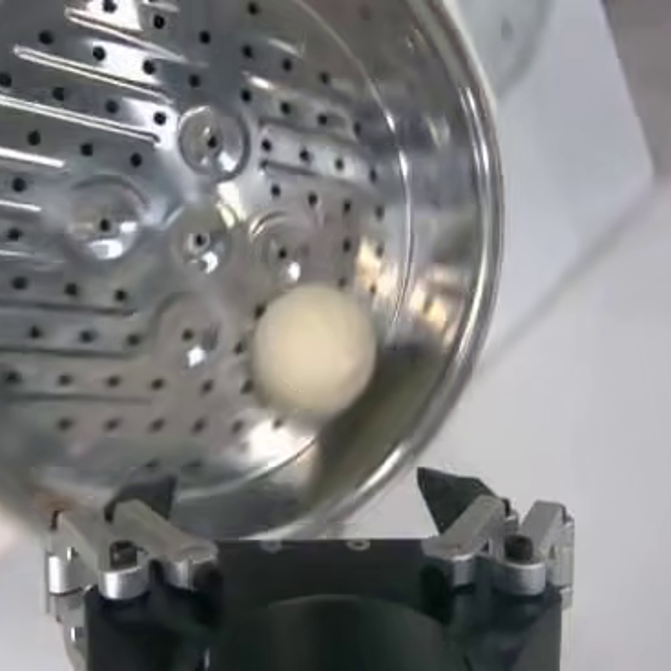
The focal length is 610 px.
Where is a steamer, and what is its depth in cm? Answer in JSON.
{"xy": [50, 166], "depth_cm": 28.6}
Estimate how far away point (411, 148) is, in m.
0.367
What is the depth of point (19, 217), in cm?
28.3
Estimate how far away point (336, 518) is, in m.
0.302
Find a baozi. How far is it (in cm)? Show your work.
Position in the image: (314, 345)
Edges: (286, 417), (339, 291)
Apparent size = √((339 - 286)² + (417 - 291)²) = 137 px
Actual size ≈ 7.7 cm
Depth = focal length · actual size / apparent size = 610 · 7.7 / 137 = 34.3 cm
